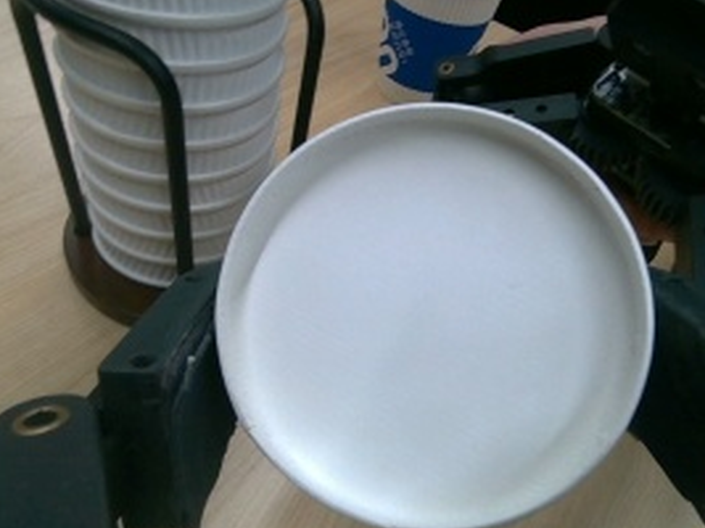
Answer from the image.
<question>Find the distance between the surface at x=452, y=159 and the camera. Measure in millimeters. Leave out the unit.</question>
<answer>78</answer>
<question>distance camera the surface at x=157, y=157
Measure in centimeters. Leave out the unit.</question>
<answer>19.8</answer>
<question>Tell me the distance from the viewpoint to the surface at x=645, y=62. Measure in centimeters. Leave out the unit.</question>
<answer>14.8</answer>
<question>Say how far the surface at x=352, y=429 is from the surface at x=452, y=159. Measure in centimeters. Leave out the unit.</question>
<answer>3.9</answer>
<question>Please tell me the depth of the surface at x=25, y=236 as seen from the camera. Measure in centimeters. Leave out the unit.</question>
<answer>26.6</answer>
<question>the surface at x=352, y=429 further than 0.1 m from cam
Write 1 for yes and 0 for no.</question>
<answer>0</answer>
